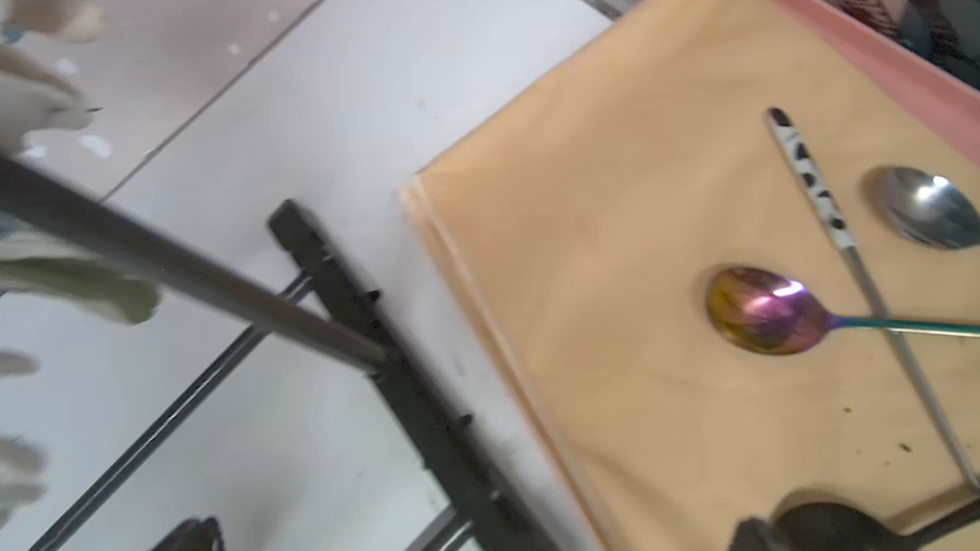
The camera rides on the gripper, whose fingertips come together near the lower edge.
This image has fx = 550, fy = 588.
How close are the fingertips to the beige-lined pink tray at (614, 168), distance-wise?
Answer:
26.7 centimeters
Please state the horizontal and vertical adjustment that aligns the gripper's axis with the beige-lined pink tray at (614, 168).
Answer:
8.5 centimeters right, 3.1 centimeters down
